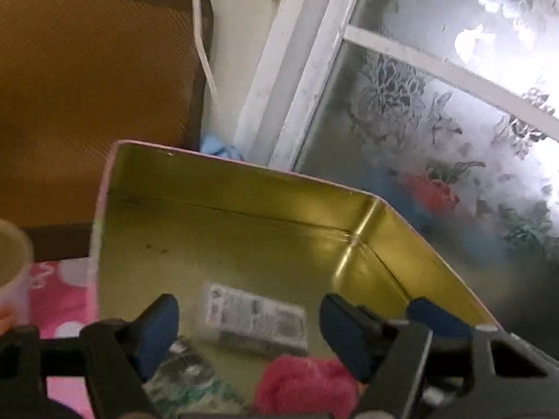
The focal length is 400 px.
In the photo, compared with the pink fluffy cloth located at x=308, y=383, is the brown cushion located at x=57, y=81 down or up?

up

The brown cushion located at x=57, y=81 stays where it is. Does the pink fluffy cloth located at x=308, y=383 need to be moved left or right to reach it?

left

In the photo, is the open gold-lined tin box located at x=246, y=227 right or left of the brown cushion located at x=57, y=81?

right

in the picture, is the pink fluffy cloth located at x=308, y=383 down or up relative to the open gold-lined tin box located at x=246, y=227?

down

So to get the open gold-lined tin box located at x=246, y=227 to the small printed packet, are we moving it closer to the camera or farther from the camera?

closer

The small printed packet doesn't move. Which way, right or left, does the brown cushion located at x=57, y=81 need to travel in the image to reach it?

right

